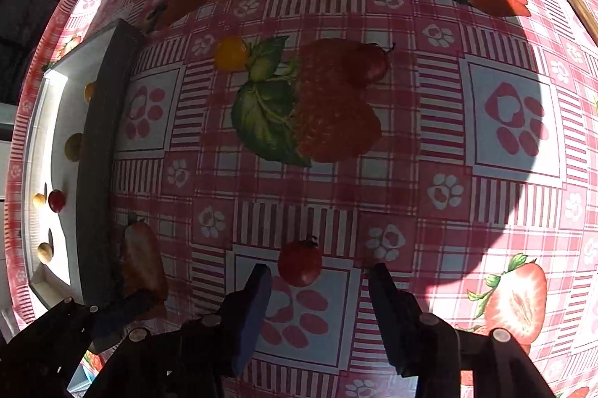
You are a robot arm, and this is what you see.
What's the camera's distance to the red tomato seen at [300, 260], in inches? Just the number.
4.6
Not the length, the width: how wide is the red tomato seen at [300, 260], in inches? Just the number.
0.8
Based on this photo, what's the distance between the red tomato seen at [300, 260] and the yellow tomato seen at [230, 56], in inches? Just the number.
4.6
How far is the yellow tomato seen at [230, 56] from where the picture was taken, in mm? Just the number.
123
